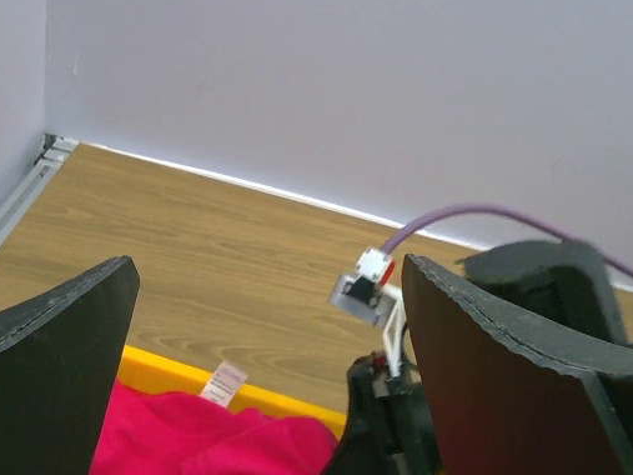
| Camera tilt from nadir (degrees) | 54 |
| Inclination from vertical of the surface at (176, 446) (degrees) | 54 |
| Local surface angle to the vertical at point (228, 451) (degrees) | 68 |
